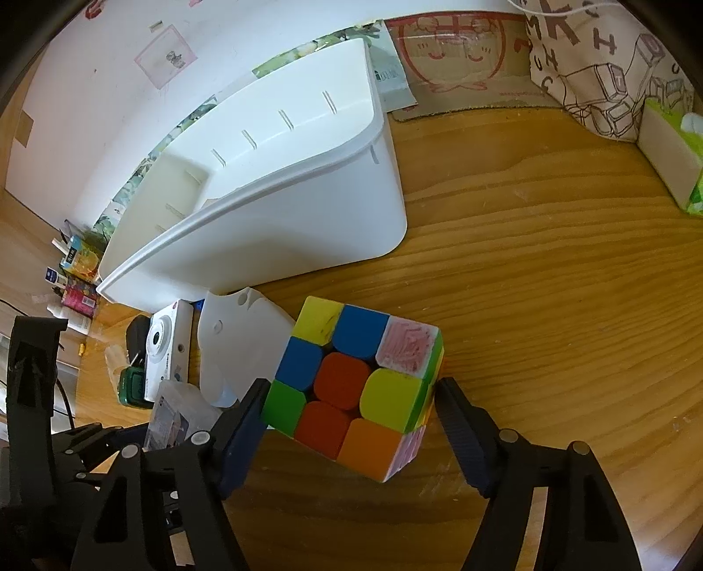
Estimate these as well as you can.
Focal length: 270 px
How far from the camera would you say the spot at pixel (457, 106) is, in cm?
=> 20.1
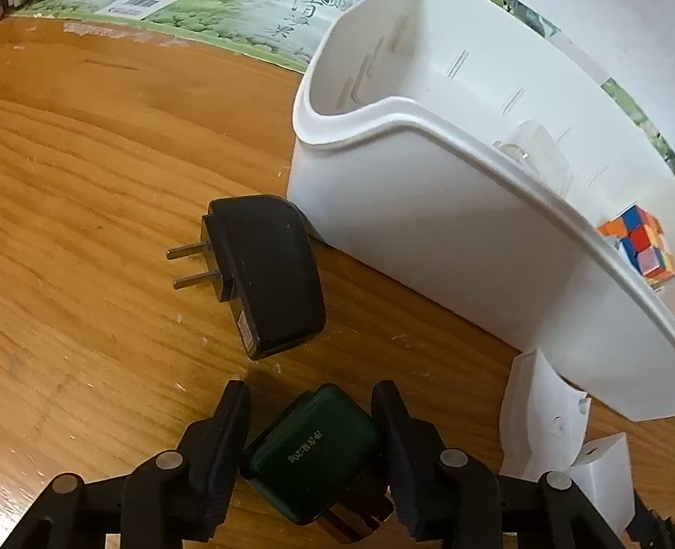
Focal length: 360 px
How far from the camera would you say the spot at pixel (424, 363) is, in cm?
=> 15.2
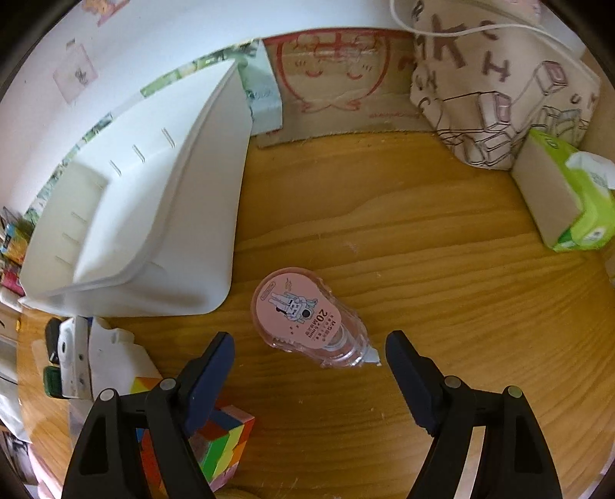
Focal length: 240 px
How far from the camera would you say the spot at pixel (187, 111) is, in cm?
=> 20.6
